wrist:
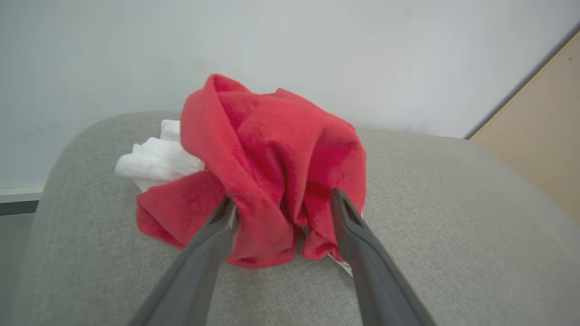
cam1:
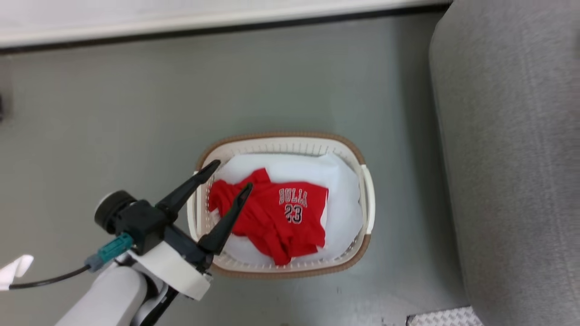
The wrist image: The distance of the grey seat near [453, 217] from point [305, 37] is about 35.5 cm.
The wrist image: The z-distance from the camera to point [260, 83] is 41.0 cm.
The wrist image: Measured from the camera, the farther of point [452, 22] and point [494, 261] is point [452, 22].
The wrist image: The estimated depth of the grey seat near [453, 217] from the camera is 25.0 cm.
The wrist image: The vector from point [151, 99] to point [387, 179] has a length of 38.4 cm.
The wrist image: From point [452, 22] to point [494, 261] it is 50.9 cm.
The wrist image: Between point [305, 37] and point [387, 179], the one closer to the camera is point [387, 179].
